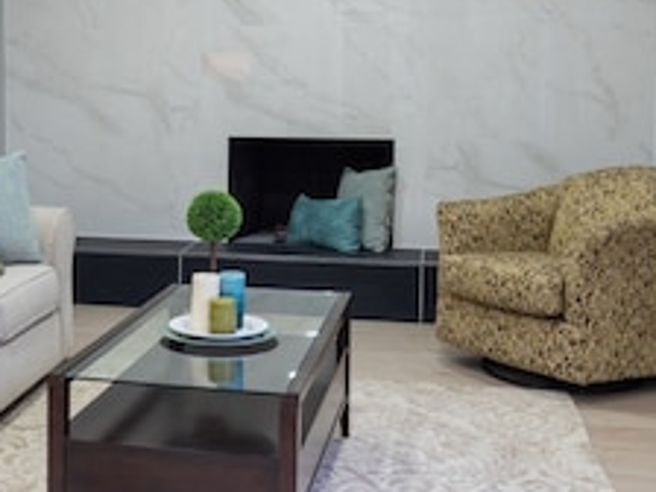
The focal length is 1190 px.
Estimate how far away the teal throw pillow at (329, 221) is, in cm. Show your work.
Edge pixels: (287, 225), (363, 225)
Actual size ≈ 37.7 cm
Size in pixels = 363 − 287 = 76 px
Distance = focal length × actual size ÷ size in pixels = 1190 × 37.7 ÷ 76 = 590.3 cm
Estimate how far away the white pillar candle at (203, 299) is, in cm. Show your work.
Edge pixels: (206, 271), (201, 335)
Actual size ≈ 17.5 cm
Size in pixels = √((206 − 201)² + (335 − 271)²) = 64 px
Distance = focal length × actual size ÷ size in pixels = 1190 × 17.5 ÷ 64 = 325.4 cm
